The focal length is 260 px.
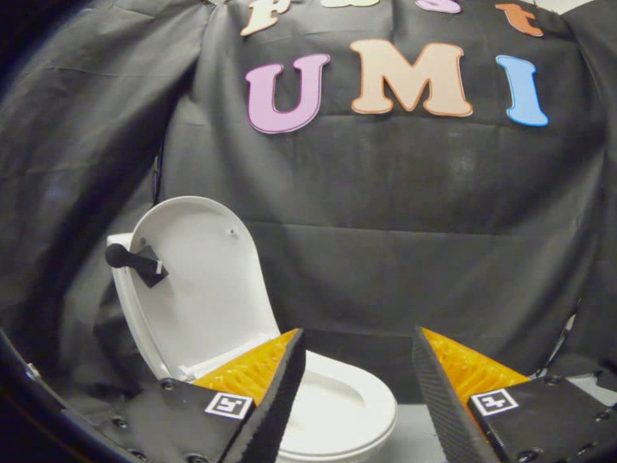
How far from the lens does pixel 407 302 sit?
72.3 centimetres

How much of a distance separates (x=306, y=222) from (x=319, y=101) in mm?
412

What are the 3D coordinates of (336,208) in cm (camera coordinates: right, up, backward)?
(7.8, 7.4, -74.0)

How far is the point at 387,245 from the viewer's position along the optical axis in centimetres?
71.6

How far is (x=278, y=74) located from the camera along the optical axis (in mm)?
714

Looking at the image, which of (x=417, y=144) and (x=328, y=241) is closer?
(x=417, y=144)

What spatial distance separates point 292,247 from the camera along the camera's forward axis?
0.794 m

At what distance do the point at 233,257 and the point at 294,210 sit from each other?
0.242 meters

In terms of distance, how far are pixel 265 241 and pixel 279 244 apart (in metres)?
0.047

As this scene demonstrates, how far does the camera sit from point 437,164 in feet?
2.072

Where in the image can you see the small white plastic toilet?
(340, 415)

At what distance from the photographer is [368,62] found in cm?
60.2

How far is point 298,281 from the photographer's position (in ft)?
2.652

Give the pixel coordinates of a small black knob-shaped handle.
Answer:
(134, 260)

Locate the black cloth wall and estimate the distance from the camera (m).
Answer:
(406, 237), 0.700 m

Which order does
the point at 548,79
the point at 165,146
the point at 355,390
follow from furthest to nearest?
1. the point at 165,146
2. the point at 548,79
3. the point at 355,390

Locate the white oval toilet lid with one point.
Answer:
[204, 286]

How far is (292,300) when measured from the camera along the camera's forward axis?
0.825 meters

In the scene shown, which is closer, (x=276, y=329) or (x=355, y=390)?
(x=355, y=390)

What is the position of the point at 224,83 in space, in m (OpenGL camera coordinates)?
(-0.341, 0.608, -0.792)

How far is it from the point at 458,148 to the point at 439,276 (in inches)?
16.78
